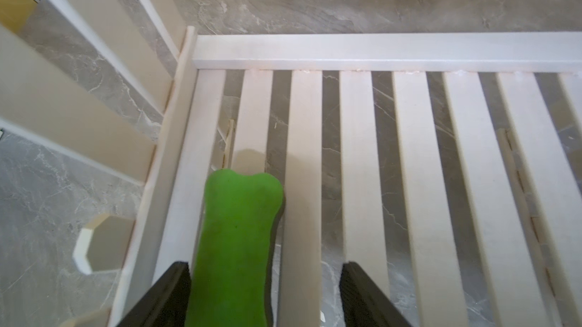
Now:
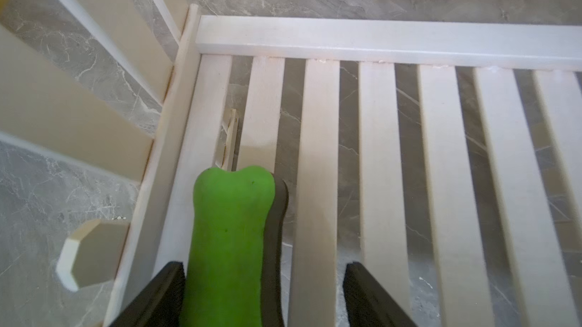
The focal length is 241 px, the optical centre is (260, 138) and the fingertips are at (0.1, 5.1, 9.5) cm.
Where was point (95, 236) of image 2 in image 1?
[106, 227]
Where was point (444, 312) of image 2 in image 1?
[419, 296]
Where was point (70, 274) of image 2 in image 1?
[85, 258]
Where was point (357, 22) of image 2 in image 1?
[337, 36]
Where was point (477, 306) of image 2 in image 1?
[449, 286]
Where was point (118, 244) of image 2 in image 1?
[125, 237]
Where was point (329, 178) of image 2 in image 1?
[313, 176]
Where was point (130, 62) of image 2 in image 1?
[135, 76]
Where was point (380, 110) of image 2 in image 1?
[359, 113]
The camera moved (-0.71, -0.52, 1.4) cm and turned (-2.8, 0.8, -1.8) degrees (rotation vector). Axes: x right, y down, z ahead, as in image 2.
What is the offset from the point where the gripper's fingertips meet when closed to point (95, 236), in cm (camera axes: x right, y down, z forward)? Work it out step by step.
In image 1: (106, 227)
Lens distortion: small
Without the rotation = (106, 227) rotated by (2.8, -0.8, 1.8) degrees = (101, 210)
Parallax in y = 210 - 236 = -26 px
Pixels from centre = 210 - 138 = 72 px
Depth = (focal length * move down - pixels from centre * move ahead) / parallax = (241 * (-0.52) - 72 * 1.4) / (-26) = (-125.32 - 100.8) / (-26) = -226.12 / (-26) = 8.7 cm
Right of the camera: about -6.0 cm
Down from the camera: about 3.3 cm
Offset = (right, down, depth) - fingertips = (-6.0, 3.3, 8.7) - (0.1, 5.1, 9.5) = (-6.1, -1.8, -0.8) cm
Would the fingertips close on that exact spot? no
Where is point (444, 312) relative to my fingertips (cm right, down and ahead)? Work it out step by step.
In image 1: (419, 296)
Lens distortion: small
Without the rotation = (419, 296) rotated by (2.8, -0.8, 1.8) degrees = (405, 283)
Parallax in x = 405 - 444 = -39 px
Pixels from centre = 405 - 260 = 145 px
Depth = (focal length * move right - pixels from centre * move ahead) / parallax = (241 * (-0.71) - 145 * 1.4) / (-39) = (-171.11 - 203) / (-39) = -374.11 / (-39) = 9.6 cm
Right of the camera: about 7.3 cm
Down from the camera: about 6.5 cm
Offset = (right, down, depth) - fingertips = (7.3, 6.5, 9.6) - (0.1, 5.1, 9.5) = (7.2, 1.4, 0.1) cm
Would the fingertips close on that exact spot? no
